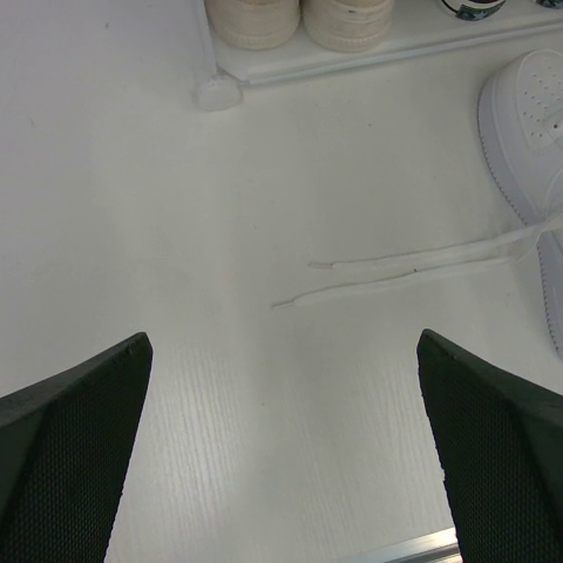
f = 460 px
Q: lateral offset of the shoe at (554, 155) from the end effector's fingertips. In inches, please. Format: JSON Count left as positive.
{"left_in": -8.1}

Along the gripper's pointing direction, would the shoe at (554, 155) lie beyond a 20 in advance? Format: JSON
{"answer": false}

